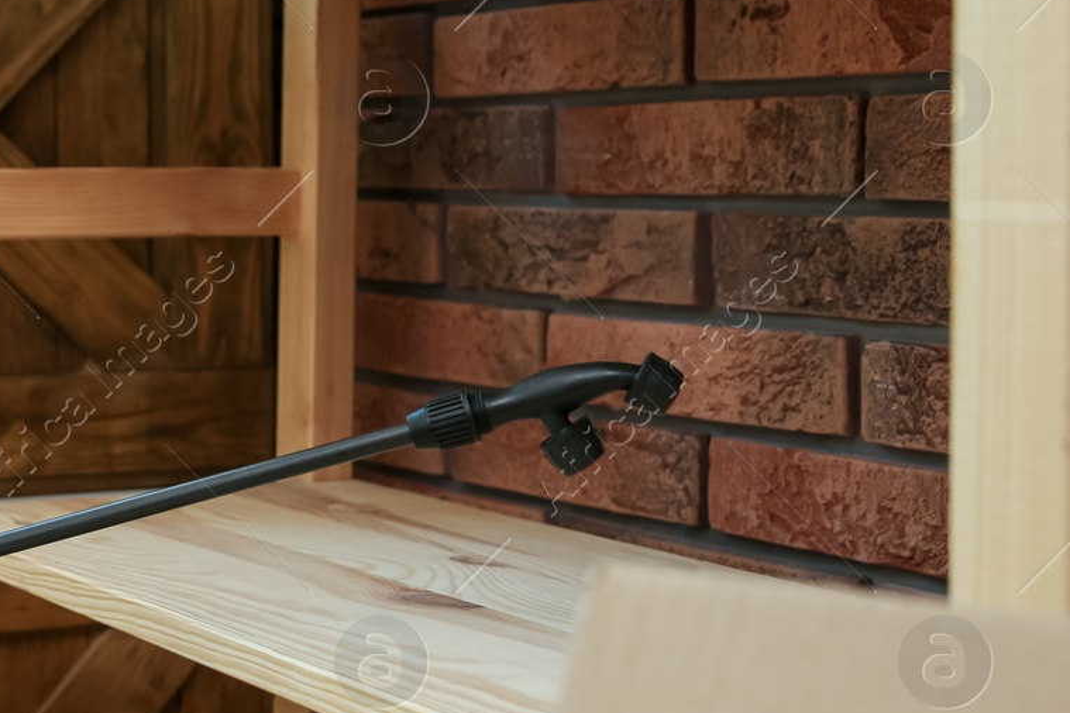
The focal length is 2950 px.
End to end, the black spray nozzle spans about 0.14m.
The camera is separated from the red brick at <709, 147> by 1.71m.
From where the picture was taken, the light wood plank at <320, 286> is about 1.91m away.
The estimate for the length of the red brick at <709, 147> is 0.18m.
Measured point to point, the black spray nozzle at <550, 407> and the red brick at <709, 147> are 0.28m apart.
